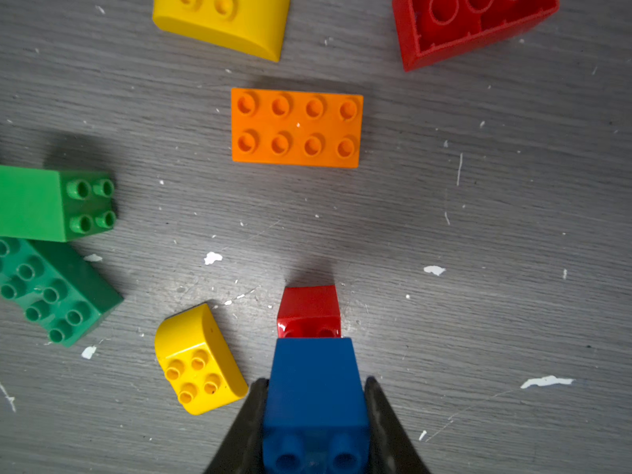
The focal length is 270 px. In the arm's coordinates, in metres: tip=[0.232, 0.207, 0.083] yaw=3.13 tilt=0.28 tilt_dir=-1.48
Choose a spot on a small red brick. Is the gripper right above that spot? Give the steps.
Small red brick: at (309, 306)
Where the gripper would land: (320, 390)
Error right in the image ≈ -0.007 m
Error up in the image ≈ 0.010 m
Image right, in the arm's axes = (cos(yaw), sin(yaw)) = (cos(3.13), sin(3.13)) = (-1.000, 0.012)
Image up, in the arm's axes = (-sin(yaw), cos(yaw)) = (-0.012, -1.000)
Move = error right · image right + error up · image up = -0.007 · (-1.000, 0.012) + 0.010 · (-0.012, -1.000) = (0.007, -0.010) m
New position = tip + move = (0.232, 0.207) + (0.007, -0.010) = (0.239, 0.197) m
Length of the move = √(0.007² + (-0.010)²) = 0.012 m
Lined up (within 0.02 m)? 0.012 < 0.02, so yes
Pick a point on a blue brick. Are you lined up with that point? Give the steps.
Blue brick: at (315, 360)
Where the gripper would land: (320, 390)
Error right in the image ≈ -0.002 m
Error up in the image ≈ 0.010 m
Image right, in the arm's axes = (cos(yaw), sin(yaw)) = (cos(3.13), sin(3.13)) = (-1.000, 0.012)
Image up, in the arm's axes = (-sin(yaw), cos(yaw)) = (-0.012, -1.000)
Move = error right · image right + error up · image up = -0.002 · (-1.000, 0.012) + 0.010 · (-0.012, -1.000) = (0.002, -0.010) m
New position = tip + move = (0.232, 0.207) + (0.002, -0.010) = (0.234, 0.197) m
Length of the move = √(0.002² + (-0.010)²) = 0.010 m
Lined up (within 0.02 m)? 0.010 < 0.02, so yes
